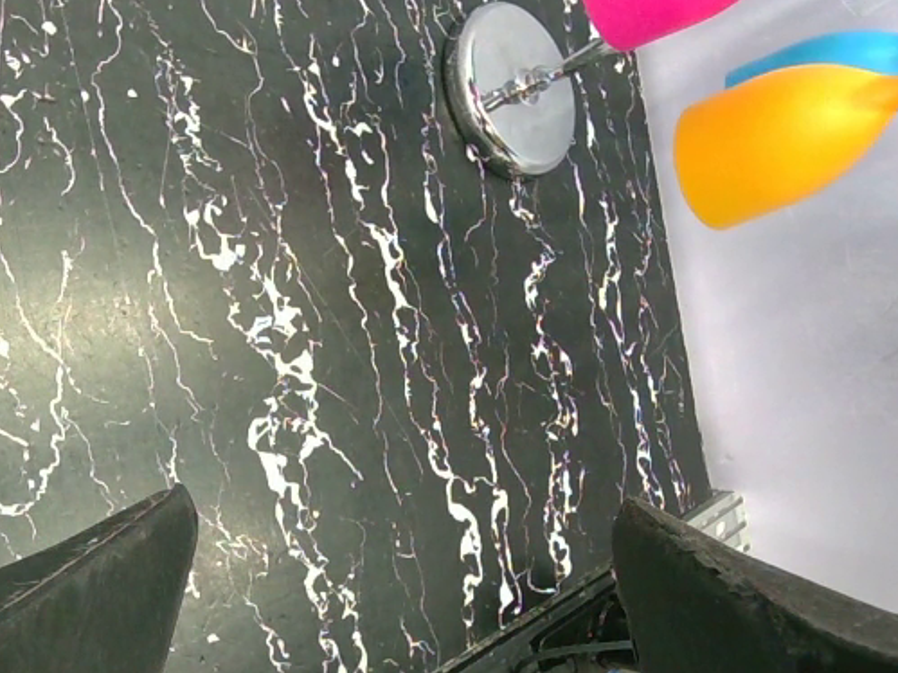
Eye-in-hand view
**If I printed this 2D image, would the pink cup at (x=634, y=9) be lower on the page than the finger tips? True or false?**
false

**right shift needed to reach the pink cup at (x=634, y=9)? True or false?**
true

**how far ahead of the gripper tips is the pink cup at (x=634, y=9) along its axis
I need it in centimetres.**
33.2

